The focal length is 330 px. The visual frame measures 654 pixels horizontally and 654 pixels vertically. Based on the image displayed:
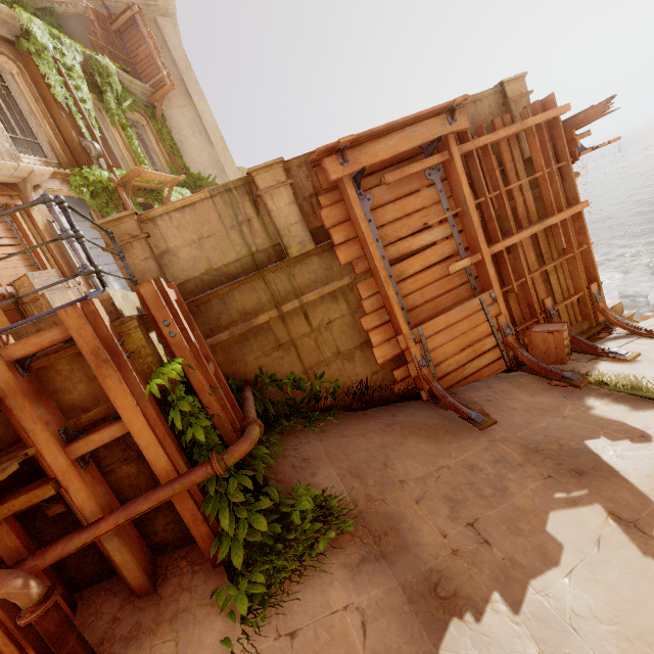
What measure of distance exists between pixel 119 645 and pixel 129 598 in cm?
36

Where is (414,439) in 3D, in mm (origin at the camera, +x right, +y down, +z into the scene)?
(1280, 1654, 4789)

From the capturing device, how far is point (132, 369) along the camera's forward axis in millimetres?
3049

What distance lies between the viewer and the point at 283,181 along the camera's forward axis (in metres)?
5.25

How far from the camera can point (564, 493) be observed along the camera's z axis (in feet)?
11.1

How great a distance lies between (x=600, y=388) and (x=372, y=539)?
4.28m

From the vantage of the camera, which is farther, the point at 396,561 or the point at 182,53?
the point at 182,53

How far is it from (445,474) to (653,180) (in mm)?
55765

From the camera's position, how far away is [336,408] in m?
5.83

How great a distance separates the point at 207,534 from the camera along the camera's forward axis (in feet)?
10.8

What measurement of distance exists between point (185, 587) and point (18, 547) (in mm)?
1521

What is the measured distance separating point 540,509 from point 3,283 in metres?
10.6

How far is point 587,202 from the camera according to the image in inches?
259

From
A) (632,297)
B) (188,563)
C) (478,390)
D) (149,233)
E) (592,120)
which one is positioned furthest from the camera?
(632,297)

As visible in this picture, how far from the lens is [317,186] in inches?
219

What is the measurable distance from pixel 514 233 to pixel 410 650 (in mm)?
6383

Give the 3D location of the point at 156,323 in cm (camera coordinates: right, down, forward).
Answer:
(-177, -4, 339)

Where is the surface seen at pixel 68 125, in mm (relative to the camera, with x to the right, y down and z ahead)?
(-7884, -6167, 9992)

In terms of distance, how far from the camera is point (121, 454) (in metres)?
3.29

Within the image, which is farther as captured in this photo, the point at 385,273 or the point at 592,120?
the point at 592,120

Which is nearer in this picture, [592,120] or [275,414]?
[275,414]

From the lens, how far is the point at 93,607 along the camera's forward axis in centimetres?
316

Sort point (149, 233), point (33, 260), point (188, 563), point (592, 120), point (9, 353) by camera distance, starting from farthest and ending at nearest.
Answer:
point (33, 260), point (592, 120), point (149, 233), point (188, 563), point (9, 353)
